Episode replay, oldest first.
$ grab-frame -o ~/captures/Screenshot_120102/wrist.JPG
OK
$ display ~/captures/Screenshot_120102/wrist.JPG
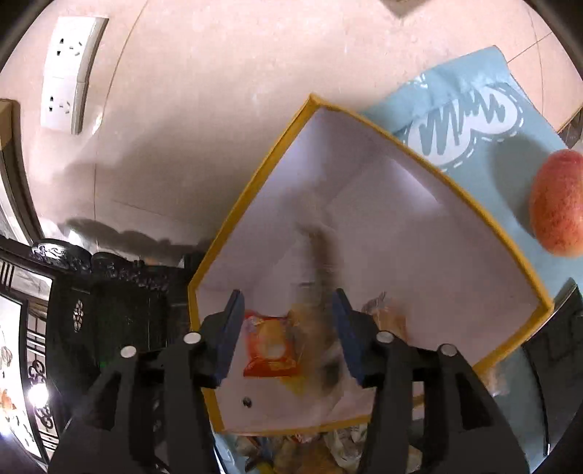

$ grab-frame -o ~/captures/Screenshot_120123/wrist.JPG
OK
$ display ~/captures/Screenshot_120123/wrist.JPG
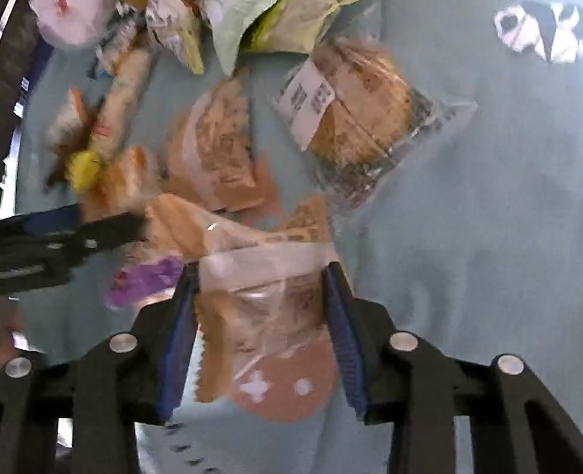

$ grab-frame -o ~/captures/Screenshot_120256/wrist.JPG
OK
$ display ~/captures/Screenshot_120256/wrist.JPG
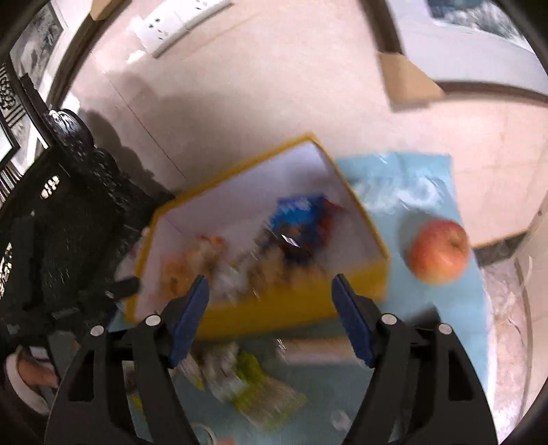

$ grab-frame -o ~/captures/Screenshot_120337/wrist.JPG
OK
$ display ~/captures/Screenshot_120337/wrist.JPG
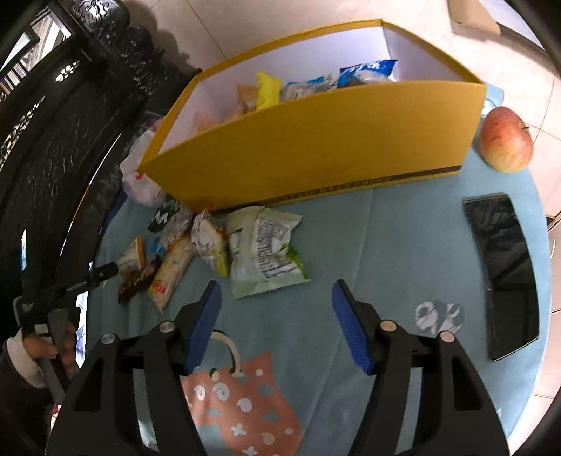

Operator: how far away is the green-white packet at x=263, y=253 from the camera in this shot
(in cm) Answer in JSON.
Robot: {"estimate_cm": 18.7}
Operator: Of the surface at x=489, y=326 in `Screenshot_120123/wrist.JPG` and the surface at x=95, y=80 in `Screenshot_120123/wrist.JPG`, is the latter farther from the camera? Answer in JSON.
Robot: {"estimate": true}
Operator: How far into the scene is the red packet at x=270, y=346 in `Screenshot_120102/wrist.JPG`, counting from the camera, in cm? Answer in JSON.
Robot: {"estimate_cm": 22.5}
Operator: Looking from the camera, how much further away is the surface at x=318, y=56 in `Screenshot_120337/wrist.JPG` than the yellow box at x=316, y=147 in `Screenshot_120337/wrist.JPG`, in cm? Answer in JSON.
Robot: {"estimate_cm": 8.7}
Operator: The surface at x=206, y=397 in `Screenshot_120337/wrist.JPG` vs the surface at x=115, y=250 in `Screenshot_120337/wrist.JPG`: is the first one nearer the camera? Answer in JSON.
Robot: {"estimate": true}
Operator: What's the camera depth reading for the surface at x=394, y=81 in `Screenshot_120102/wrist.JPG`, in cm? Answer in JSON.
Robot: {"estimate_cm": 20.0}
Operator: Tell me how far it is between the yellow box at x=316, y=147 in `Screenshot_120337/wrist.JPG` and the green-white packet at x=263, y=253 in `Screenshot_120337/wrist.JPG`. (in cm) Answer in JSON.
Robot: {"estimate_cm": 9.9}
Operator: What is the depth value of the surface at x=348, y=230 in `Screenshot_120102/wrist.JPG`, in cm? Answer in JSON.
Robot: {"estimate_cm": 25.4}
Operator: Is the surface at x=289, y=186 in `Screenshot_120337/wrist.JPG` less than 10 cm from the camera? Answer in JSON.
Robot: {"estimate": false}
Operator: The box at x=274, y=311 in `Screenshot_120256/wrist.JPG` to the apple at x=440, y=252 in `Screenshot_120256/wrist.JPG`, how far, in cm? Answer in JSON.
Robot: {"estimate_cm": 17.5}
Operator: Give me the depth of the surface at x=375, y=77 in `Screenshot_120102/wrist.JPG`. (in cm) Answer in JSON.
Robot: {"estimate_cm": 19.9}
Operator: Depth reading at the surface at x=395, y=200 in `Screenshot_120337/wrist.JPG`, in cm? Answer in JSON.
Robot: {"estimate_cm": 19.1}
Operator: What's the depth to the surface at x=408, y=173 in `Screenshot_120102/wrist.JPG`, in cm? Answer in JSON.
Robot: {"estimate_cm": 20.7}
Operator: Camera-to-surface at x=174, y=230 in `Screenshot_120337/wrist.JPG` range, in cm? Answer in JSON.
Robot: {"estimate_cm": 25.1}
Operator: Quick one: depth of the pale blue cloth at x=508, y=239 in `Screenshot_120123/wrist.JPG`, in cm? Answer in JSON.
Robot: {"estimate_cm": 12.5}
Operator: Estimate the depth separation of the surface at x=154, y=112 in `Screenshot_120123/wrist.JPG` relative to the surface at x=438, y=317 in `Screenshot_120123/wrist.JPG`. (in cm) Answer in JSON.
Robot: {"estimate_cm": 11.3}
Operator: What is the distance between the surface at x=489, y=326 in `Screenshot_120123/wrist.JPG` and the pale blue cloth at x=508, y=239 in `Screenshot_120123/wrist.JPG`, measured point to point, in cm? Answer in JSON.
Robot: {"estimate_cm": 3.4}
